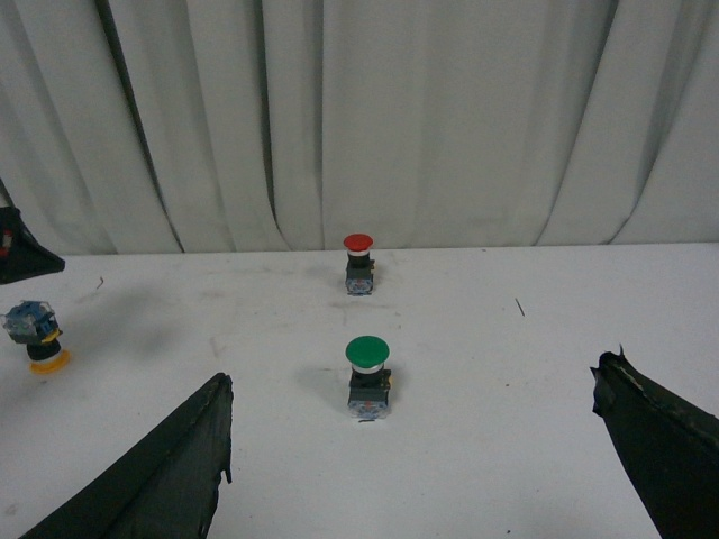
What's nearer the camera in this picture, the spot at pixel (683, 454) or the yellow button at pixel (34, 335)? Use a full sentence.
Measured from the camera, the closer of the spot at pixel (683, 454) and the yellow button at pixel (34, 335) is the spot at pixel (683, 454).
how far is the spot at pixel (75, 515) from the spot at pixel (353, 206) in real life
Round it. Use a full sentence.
The actual distance between the spot at pixel (353, 206) and the spot at pixel (75, 515) is close to 62 cm.
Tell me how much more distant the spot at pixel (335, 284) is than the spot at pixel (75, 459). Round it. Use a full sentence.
Taking the spot at pixel (75, 459) as the reference, the spot at pixel (335, 284) is farther away by 23 cm.
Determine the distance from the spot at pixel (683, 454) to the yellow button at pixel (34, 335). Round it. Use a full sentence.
The distance of the spot at pixel (683, 454) from the yellow button at pixel (34, 335) is about 56 cm.
